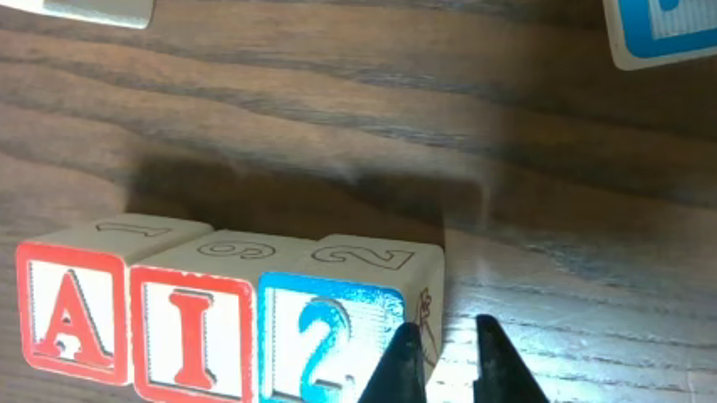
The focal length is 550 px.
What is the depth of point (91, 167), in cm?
14.6
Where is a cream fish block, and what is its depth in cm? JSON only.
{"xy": [360, 287], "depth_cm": 9.7}
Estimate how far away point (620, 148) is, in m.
0.11
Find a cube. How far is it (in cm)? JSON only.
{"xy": [73, 264], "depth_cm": 11.3}
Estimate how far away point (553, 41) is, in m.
0.11
